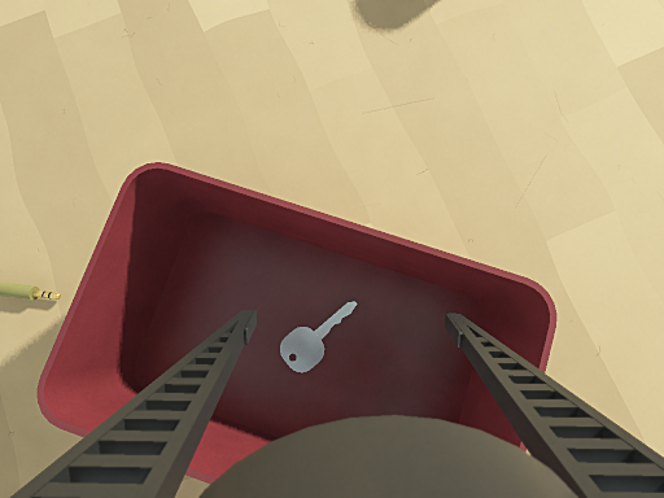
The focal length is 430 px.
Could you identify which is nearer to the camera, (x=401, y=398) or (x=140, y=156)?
(x=401, y=398)

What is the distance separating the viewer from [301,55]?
0.259 m

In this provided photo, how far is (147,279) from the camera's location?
211mm

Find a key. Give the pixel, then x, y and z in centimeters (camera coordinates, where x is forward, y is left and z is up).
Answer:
[310,341], at (22.4, 1.1, -4.8)

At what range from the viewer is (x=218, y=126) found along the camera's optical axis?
0.252m

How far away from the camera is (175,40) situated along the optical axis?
0.859 feet

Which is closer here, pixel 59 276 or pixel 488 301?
pixel 488 301

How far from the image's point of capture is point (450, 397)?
0.222m

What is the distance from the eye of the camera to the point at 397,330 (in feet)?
0.748

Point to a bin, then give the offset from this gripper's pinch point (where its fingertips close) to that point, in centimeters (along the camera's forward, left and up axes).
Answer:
[293,282], offset (7.9, 2.8, 0.7)

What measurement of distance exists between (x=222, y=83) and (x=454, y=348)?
20.1 cm

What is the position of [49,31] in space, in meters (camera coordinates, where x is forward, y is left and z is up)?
(0.264, 0.173, 0.133)

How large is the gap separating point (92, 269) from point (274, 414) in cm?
11.4

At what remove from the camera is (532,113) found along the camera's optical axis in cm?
25.1

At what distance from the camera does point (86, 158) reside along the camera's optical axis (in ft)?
0.819

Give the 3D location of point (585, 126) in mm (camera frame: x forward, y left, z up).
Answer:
(249, -147, 71)

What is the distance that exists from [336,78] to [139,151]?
0.404 ft

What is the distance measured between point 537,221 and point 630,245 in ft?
0.171

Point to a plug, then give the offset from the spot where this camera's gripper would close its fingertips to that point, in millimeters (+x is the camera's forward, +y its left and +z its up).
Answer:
(25, 292), offset (75, 170, 2)
